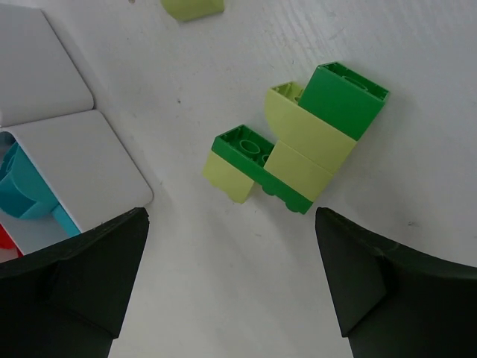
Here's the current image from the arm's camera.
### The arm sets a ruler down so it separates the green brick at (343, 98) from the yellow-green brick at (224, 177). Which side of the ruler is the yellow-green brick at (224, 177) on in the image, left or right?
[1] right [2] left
[2]

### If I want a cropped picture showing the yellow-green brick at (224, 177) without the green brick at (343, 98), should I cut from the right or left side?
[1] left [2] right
[2]

